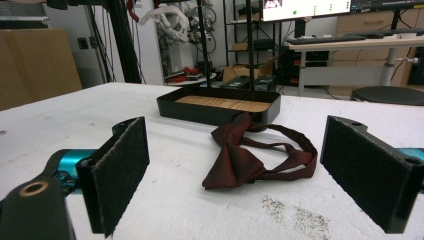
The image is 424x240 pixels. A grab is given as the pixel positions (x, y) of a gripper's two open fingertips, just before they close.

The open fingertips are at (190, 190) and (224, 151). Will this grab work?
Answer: No

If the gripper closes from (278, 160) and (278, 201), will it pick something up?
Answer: No

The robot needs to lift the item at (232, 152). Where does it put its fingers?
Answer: [[199, 171], [279, 186]]

